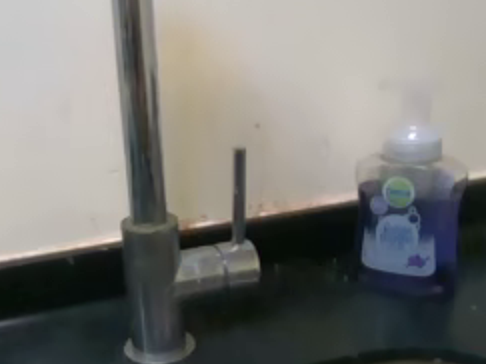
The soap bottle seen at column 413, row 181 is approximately three inches in width.
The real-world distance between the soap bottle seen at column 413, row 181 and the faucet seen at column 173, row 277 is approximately eight inches.
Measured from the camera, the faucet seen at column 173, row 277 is seventeen inches away.
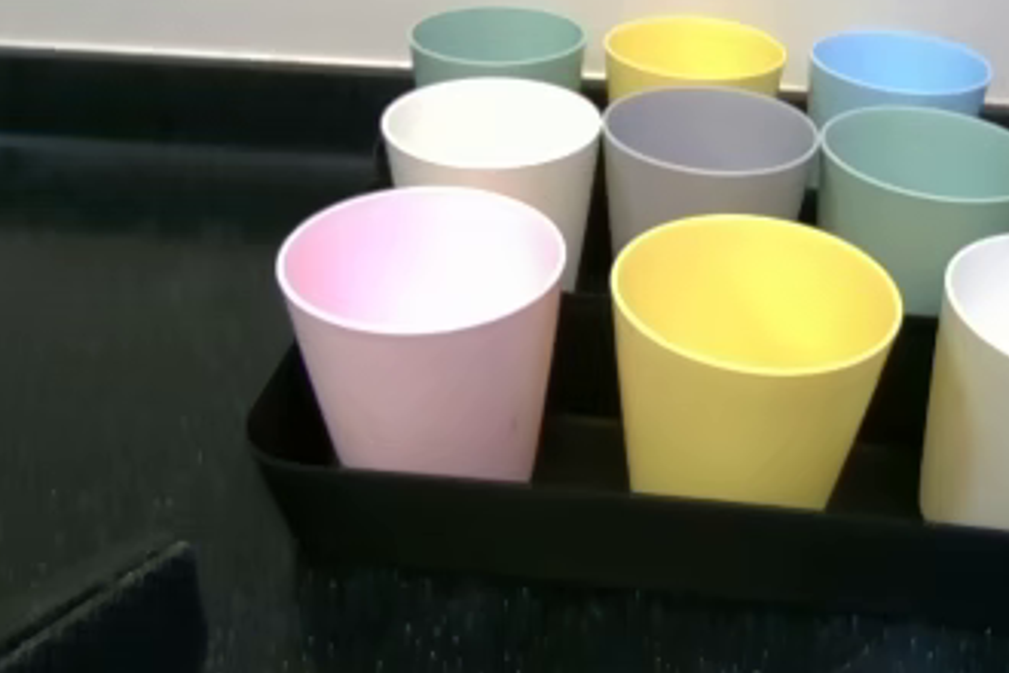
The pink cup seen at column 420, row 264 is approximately three inches in width.
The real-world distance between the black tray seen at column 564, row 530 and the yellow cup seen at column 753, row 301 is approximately four inches.
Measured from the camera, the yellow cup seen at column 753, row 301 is twelve inches away.
